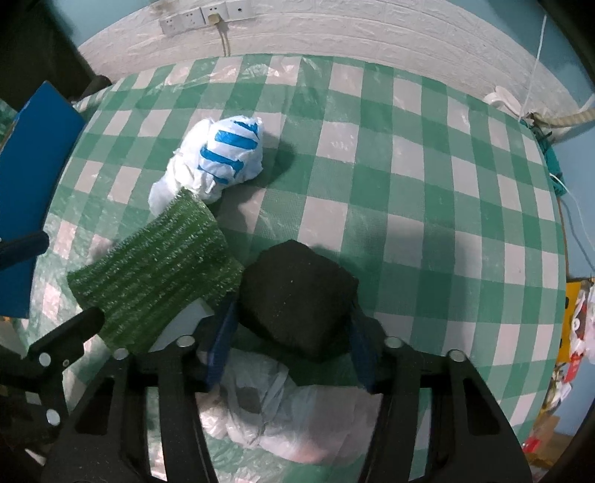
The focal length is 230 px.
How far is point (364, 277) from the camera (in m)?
0.144
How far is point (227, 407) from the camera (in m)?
0.082
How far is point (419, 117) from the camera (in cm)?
16.2
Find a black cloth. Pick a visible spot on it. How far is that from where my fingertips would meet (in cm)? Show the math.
Where the fingertips would meet: pixel (289, 303), depth: about 12.9 cm
Black cloth: pixel (296, 295), depth: about 10.1 cm
Forward = object depth - fingertip depth = 10.1 - 12.9 = -2.8 cm
Right of the fingertips: about 0.3 cm
Down from the fingertips: about -1.2 cm
Straight-line distance = sqrt(forward^2 + right^2 + down^2) = sqrt((-2.8)^2 + 0.3^2 + (-1.2)^2) = 3.1 cm
